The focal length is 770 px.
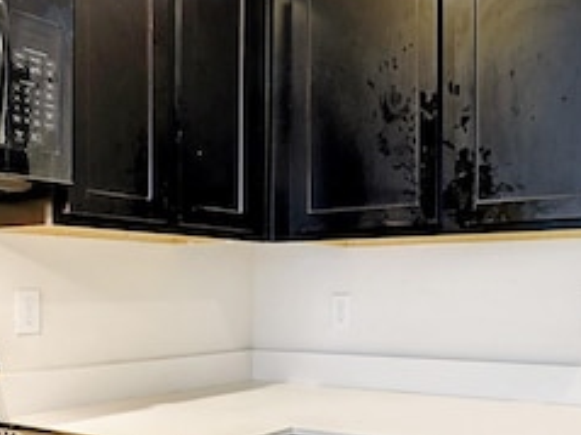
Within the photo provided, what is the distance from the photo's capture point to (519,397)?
2.18 meters

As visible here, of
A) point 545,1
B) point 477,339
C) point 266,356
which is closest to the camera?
point 545,1

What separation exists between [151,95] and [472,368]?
1204mm

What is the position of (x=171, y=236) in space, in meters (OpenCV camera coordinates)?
(-0.32, 0.06, 2.07)

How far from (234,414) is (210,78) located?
3.01 feet

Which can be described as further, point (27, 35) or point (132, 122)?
point (132, 122)

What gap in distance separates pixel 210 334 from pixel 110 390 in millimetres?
495

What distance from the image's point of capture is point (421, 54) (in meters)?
2.10

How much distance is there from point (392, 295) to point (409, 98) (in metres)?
0.68

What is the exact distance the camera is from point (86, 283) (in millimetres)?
2203

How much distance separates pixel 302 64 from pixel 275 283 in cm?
82

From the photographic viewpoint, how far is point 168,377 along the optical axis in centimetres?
244

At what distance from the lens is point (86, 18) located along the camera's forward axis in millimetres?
1819

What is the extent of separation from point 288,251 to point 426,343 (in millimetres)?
631

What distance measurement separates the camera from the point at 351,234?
2.19 m

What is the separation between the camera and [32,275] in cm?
206

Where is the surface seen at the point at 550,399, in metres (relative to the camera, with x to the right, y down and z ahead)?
(0.74, 0.52, 2.13)

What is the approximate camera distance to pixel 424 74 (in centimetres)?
209

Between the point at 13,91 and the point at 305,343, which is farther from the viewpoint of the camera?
the point at 305,343

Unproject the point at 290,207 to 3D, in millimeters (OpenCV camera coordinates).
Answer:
(1, -23, 2329)

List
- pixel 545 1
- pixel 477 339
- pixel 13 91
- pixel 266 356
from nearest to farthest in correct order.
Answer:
pixel 13 91 → pixel 545 1 → pixel 477 339 → pixel 266 356

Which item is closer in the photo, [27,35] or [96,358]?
[27,35]

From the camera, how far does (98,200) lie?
1.80 meters
